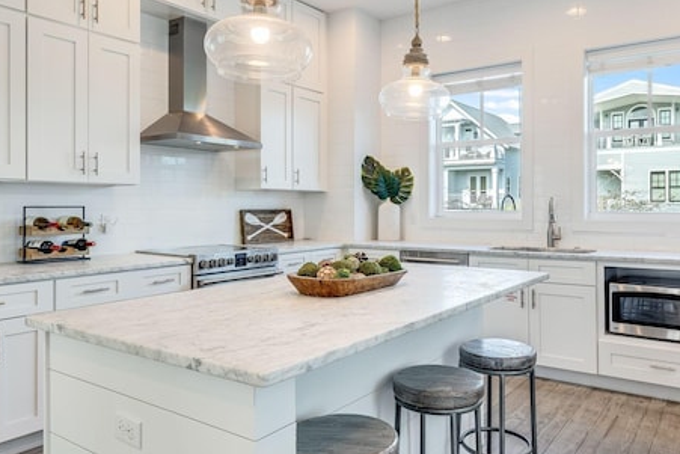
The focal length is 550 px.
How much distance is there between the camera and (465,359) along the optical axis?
7.76 feet

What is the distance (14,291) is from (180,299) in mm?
1284

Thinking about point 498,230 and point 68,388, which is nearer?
point 68,388

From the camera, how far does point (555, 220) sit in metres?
4.48

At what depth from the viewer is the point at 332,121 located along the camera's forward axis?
5.37 metres

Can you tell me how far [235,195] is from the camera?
4.98 meters

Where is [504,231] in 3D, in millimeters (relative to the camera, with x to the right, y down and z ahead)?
(1443, 41, 4770)

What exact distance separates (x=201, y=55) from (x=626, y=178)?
11.4 feet

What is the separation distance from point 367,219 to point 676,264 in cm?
276

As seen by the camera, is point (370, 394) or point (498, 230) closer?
point (370, 394)

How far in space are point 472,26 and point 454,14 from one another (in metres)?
0.22

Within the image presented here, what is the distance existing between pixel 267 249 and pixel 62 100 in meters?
1.70

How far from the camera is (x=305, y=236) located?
5.61 meters

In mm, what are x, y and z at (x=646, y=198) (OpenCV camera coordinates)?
(2403, -225, 4218)

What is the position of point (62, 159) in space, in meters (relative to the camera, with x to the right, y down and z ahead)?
(-1.64, -0.40, 3.39)

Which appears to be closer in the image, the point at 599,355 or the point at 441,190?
the point at 599,355

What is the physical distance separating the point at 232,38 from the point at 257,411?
133 cm

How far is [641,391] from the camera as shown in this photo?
361 centimetres

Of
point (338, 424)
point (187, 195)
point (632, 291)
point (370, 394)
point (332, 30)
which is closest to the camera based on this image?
point (338, 424)

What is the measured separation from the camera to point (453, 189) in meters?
5.27

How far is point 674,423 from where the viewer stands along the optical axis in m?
3.14

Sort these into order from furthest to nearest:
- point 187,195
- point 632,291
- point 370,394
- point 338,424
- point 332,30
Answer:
point 332,30, point 187,195, point 632,291, point 370,394, point 338,424

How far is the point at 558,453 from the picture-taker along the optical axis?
9.06ft
